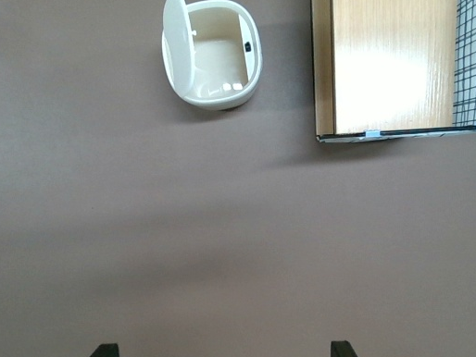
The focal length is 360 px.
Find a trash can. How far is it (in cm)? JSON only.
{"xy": [213, 54], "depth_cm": 58.2}
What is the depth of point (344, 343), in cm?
13.4
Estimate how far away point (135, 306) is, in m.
0.691
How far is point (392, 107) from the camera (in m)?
0.457
